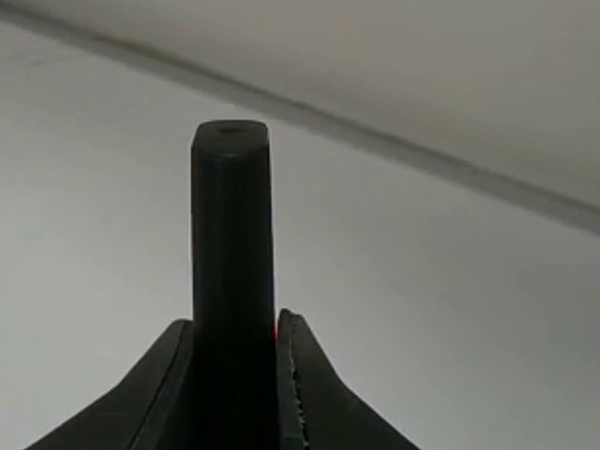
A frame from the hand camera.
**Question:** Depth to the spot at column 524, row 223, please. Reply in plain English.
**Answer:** The range from the camera to the spot at column 524, row 223 is 467 mm.

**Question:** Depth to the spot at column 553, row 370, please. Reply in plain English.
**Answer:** The range from the camera to the spot at column 553, row 370 is 403 mm.

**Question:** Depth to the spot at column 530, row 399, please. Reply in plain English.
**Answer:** The range from the camera to the spot at column 530, row 399 is 396 mm.

